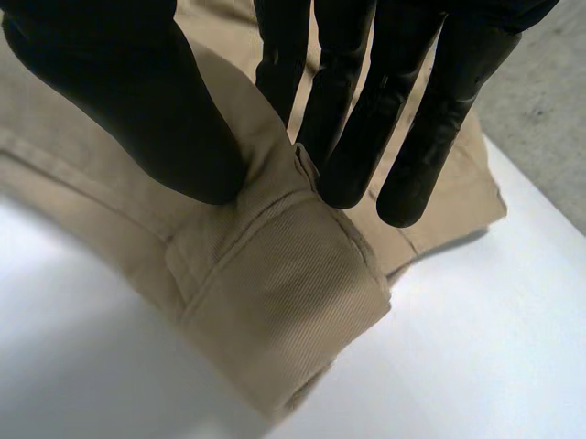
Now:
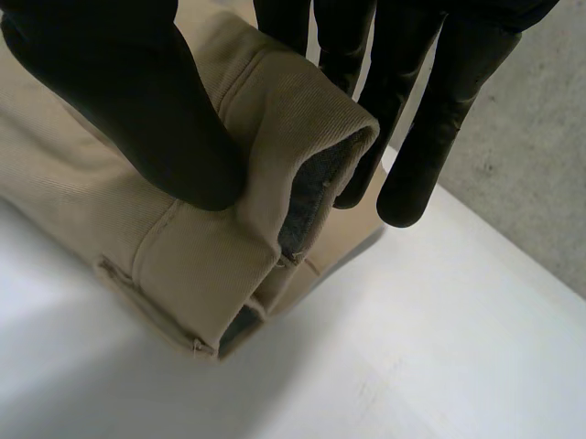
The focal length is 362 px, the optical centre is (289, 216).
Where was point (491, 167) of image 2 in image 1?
[540, 112]
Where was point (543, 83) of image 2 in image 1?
out of view
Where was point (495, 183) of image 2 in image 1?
[542, 131]
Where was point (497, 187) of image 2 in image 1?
[543, 135]
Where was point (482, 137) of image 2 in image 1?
[537, 77]
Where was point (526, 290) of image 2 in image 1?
[536, 237]
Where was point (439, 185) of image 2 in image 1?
[478, 128]
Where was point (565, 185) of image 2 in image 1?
out of view
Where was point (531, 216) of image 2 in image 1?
[575, 171]
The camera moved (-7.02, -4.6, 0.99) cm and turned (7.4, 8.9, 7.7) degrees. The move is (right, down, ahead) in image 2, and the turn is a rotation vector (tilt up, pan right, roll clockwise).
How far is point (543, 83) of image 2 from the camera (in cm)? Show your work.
In image 1: out of view, so can't triangulate
Depth: about 56.7 cm
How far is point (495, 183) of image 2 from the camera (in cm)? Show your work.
In image 1: (542, 131)
Lens distortion: small
Without the rotation = (542, 131) rotated by (-7.4, -8.9, -7.7) degrees = (452, 158)
Disparity in x = 452 - 495 = -43 px
Pixels from centre = 452 - 289 = 163 px
Depth = (focal length * move right - pixels from centre * move ahead) / disparity = (362 * (-7.02) - 163 * 0.99) / (-43) = (-2541.24 - 161.37) / (-43) = -2702.61 / (-43) = 62.9 cm
